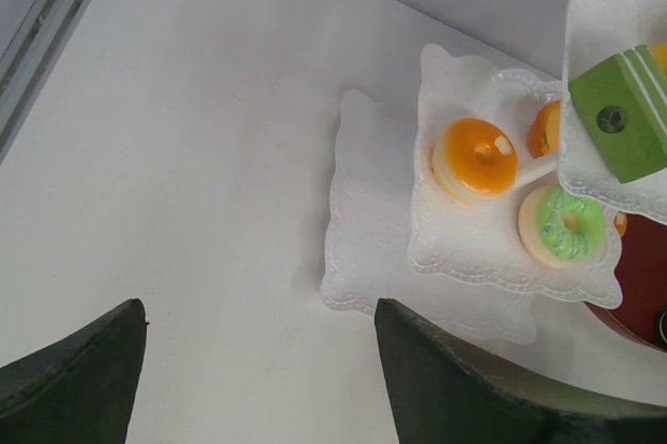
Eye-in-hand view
the orange donut at x=474, y=155 width, estimated:
6.5 cm
range to the green donut at x=573, y=246:
36.1 cm
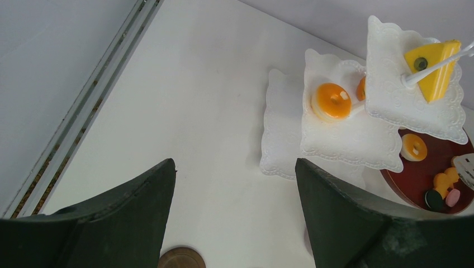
the donut at x=331, y=104 width, estimated:
6.5 cm
range to the donut at x=331, y=104:
38.6 cm
